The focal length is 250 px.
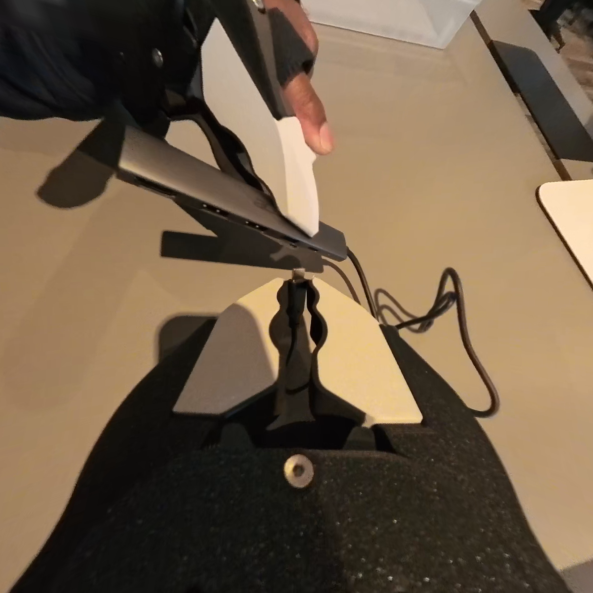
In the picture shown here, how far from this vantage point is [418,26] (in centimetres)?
33.5

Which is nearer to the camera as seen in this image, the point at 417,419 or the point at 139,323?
the point at 417,419

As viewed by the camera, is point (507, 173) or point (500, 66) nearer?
point (507, 173)

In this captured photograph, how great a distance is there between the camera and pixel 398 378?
0.246 feet

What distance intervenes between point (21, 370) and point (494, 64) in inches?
25.94

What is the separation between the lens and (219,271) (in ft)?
0.601

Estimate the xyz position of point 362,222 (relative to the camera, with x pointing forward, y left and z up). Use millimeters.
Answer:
(227, -60, 68)

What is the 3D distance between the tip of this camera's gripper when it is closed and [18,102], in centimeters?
24.9

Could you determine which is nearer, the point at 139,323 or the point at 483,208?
the point at 139,323

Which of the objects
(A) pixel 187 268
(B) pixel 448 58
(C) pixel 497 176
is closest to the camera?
(A) pixel 187 268

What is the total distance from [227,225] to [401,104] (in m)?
0.274

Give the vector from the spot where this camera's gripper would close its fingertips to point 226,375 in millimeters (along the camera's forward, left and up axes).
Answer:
(-71, 22, -32)

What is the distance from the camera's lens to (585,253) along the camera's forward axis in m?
0.274

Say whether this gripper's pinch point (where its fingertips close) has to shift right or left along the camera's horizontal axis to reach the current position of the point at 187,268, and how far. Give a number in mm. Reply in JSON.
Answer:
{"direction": "left", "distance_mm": 79}

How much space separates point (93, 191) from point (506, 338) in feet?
1.161

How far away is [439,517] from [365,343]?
1.91 inches

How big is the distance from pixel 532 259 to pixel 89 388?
39.3 cm

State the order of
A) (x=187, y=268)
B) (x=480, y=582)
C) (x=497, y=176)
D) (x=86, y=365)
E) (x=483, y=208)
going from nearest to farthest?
(x=480, y=582), (x=86, y=365), (x=187, y=268), (x=483, y=208), (x=497, y=176)

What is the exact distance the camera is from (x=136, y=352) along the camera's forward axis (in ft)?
0.507

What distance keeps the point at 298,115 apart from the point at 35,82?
200 millimetres

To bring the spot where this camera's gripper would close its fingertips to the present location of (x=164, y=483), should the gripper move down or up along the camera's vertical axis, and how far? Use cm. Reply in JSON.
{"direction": "down", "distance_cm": 4.4}

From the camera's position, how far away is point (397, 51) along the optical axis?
0.339 m

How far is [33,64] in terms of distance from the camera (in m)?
0.165

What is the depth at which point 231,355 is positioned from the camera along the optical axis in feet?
0.262

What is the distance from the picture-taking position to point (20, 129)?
0.187 meters

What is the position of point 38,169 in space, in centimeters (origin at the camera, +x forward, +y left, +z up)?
(17.9, 18.6, 9.2)

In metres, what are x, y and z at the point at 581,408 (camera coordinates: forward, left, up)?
(0.210, -0.240, -0.095)
